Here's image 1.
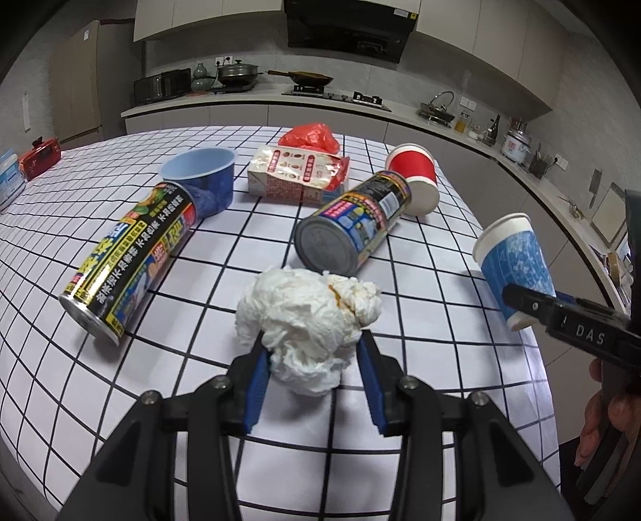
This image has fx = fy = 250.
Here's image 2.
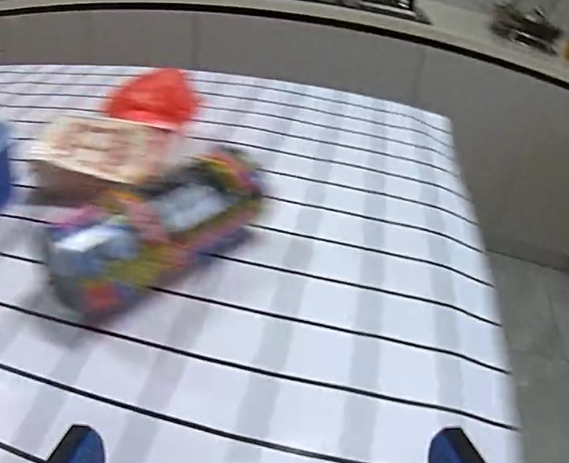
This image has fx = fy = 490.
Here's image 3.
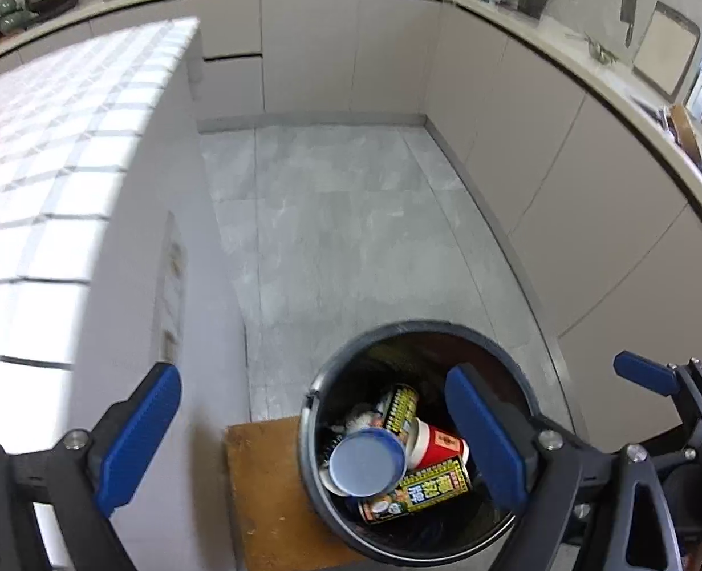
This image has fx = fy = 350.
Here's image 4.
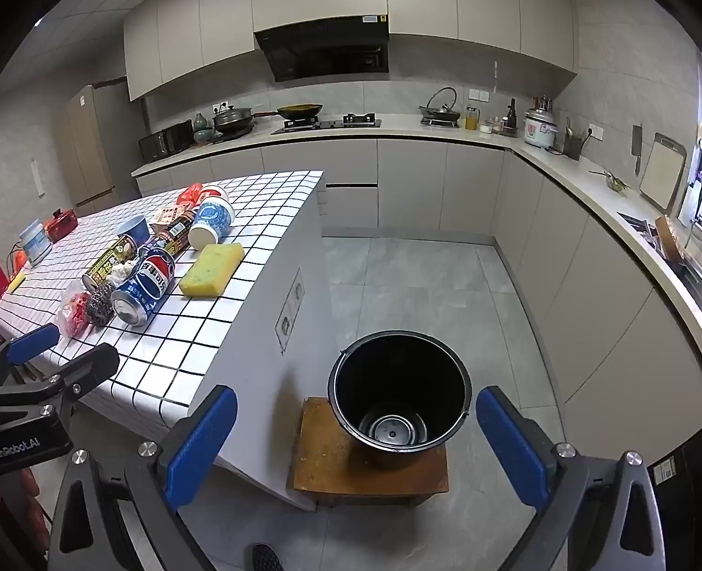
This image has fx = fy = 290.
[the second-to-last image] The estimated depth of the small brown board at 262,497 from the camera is 436 millimetres.
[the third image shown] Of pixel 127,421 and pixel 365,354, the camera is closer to pixel 127,421.
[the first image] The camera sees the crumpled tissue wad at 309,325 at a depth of 97 millimetres.
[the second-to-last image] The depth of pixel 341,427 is 475 millimetres.
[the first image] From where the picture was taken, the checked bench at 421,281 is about 200 millimetres away.
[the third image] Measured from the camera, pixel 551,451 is 68 millimetres away.
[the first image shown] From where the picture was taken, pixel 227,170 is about 205 millimetres away.
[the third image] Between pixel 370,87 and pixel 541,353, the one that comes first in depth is pixel 541,353.
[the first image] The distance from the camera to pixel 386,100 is 1593 millimetres.
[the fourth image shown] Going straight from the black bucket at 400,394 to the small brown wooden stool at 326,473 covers 257 millimetres.
